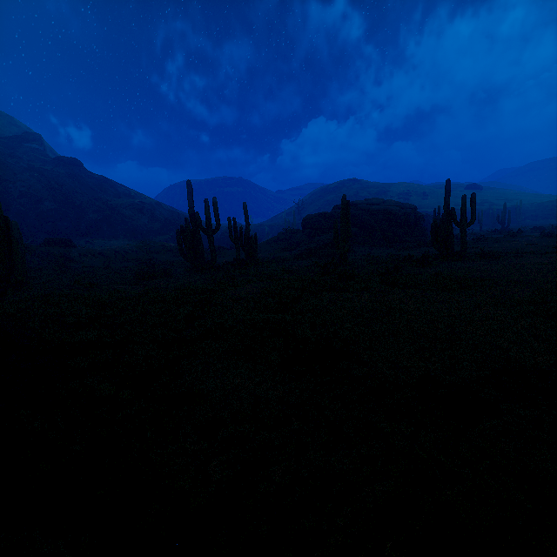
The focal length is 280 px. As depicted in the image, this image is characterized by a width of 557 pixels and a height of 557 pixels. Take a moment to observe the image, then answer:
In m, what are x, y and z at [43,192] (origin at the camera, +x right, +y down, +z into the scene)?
(-33.39, -12.16, 39.50)

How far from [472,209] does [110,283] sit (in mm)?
17926

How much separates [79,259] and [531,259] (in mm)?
29975

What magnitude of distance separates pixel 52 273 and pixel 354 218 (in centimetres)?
2508

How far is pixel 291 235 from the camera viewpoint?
29922 millimetres

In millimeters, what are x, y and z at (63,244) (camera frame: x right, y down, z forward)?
(-19811, -3175, 25719)

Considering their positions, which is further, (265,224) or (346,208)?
(265,224)

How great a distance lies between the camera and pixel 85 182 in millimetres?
47750

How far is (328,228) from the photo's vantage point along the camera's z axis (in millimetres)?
26422

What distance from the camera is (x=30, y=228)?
34.0 metres

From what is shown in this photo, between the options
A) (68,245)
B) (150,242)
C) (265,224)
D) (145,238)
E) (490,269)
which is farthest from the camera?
(265,224)

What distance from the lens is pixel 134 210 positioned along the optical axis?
44.5 metres

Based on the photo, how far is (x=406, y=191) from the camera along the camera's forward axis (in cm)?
7981

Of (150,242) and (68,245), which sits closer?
(68,245)

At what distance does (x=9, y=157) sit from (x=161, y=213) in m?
24.2

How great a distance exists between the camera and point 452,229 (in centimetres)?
1384

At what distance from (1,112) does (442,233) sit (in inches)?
3716

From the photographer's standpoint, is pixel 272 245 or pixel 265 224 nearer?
pixel 272 245

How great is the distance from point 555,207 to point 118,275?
80006 mm

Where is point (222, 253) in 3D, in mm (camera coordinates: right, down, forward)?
(-5691, -2515, 28234)

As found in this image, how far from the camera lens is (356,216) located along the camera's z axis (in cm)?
2723

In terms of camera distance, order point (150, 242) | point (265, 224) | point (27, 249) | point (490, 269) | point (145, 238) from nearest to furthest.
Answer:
point (490, 269) < point (27, 249) < point (150, 242) < point (145, 238) < point (265, 224)

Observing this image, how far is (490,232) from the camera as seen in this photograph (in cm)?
3188
